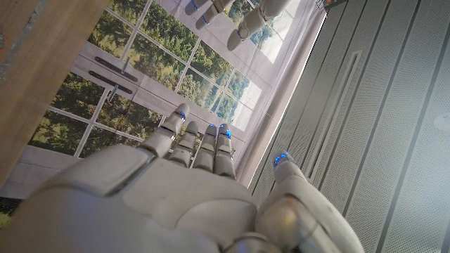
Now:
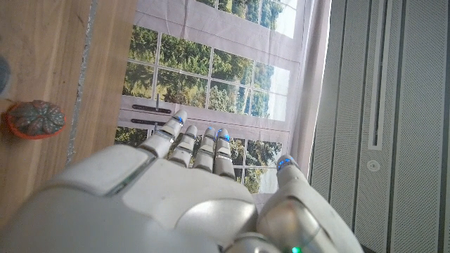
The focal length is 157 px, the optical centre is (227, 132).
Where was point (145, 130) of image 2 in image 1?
[102, 88]
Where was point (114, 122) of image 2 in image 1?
[67, 65]
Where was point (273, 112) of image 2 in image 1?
[237, 120]
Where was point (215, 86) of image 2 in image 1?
[191, 74]
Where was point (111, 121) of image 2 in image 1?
[64, 63]
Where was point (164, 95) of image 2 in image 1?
[135, 62]
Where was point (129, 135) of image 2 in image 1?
[82, 86]
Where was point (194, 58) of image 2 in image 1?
[178, 40]
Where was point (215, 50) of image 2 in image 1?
[201, 41]
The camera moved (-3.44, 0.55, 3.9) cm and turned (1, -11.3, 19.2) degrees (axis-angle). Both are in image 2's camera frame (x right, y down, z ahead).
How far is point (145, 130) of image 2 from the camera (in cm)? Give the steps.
Same point in image 1: (102, 88)
Lens distortion: small
With the camera's turn undone = (102, 88) rotated by (-1, 11.3, -19.2) degrees = (140, 129)
Parallax in x = 140 − 145 = -5 px, too small to triangulate
Depth by eye ≈ 55.6 cm
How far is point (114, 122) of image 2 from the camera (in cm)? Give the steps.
Same point in image 1: (67, 65)
Lens distortion: small, but non-square pixels can throw off triangulation
Depth by eye ≈ 48.8 cm
